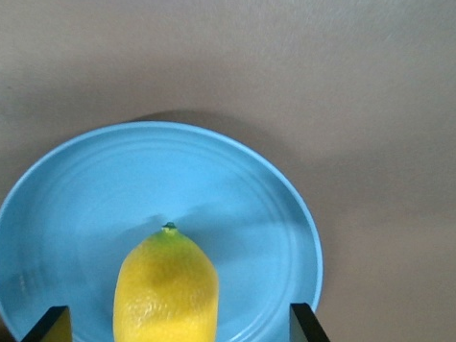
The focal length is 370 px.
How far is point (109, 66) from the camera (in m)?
0.209
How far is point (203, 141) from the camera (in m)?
0.205
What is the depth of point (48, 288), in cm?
23.6
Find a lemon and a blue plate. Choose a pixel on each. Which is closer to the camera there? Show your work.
Lemon: at (166, 298), depth: about 18.6 cm
Blue plate: at (106, 189), depth: about 22.1 cm
Compare the depths: 18.6 < 22.1
Closer to the camera: lemon
